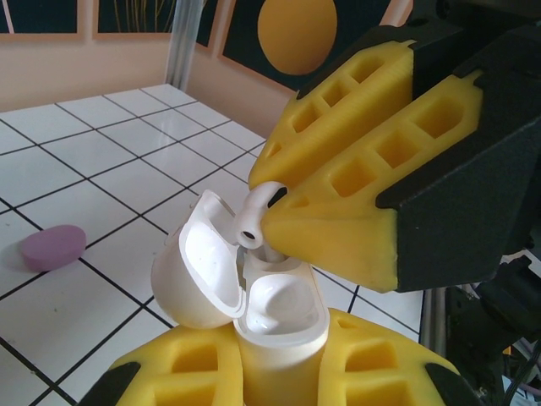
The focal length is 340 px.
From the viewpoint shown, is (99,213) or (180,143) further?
(180,143)

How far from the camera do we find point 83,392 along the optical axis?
27.3 cm

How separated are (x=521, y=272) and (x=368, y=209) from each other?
417 mm

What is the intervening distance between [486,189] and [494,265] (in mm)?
34

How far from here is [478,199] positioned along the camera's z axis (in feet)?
0.241

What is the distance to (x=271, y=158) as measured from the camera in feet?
0.350

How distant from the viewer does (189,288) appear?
0.063m

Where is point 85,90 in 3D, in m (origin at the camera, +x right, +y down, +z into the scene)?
(-0.357, -0.222, 0.646)

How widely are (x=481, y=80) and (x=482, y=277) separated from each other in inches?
2.19

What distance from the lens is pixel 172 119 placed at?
68.7cm

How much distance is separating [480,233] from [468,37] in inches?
2.34

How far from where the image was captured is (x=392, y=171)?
0.076m

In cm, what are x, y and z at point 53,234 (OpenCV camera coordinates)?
(-22.8, 3.2, 35.2)

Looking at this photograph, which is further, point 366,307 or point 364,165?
point 366,307

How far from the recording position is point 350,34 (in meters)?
0.661

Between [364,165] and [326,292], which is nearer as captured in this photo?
[364,165]

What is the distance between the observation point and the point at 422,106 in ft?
0.266
